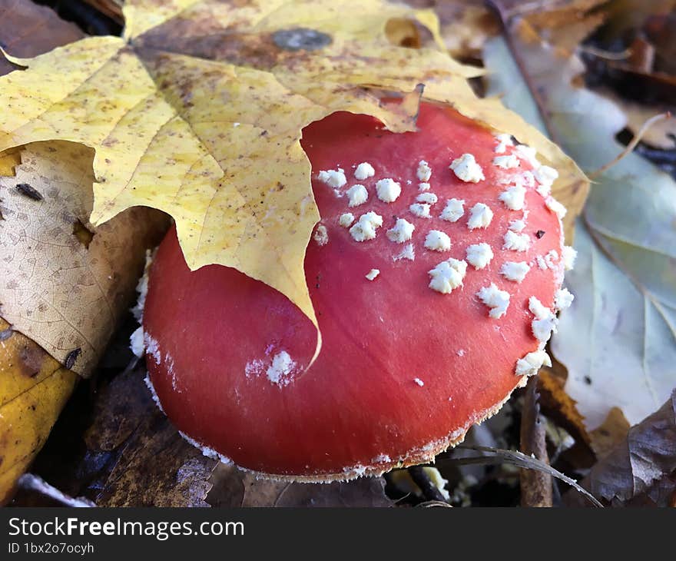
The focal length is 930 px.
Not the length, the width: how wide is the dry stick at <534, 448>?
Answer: 0.6 cm
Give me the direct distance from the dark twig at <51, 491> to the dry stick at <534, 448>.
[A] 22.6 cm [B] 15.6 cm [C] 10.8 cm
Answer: [C]
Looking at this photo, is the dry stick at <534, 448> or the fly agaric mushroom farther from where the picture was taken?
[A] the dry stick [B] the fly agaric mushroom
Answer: [A]
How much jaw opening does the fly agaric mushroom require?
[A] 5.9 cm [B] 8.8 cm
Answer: [B]
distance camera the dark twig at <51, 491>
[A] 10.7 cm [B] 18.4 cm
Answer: [B]
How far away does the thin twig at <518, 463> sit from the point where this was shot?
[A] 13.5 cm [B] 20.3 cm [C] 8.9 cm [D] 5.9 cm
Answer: [B]
